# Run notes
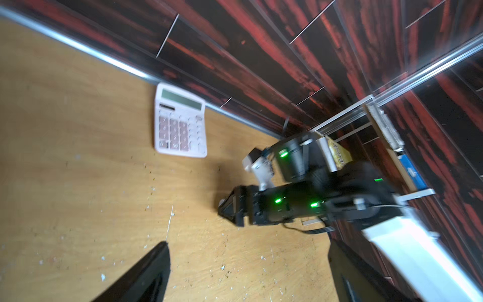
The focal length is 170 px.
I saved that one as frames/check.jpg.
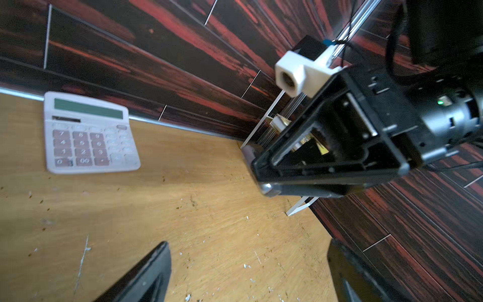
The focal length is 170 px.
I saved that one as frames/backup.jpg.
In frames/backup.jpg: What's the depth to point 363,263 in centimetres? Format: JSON {"answer_cm": 7.5}
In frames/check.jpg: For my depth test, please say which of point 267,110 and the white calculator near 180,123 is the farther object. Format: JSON {"answer": "point 267,110"}
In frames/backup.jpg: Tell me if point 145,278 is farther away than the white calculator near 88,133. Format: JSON {"answer": false}
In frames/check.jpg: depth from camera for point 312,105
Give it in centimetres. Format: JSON {"answer_cm": 67.7}
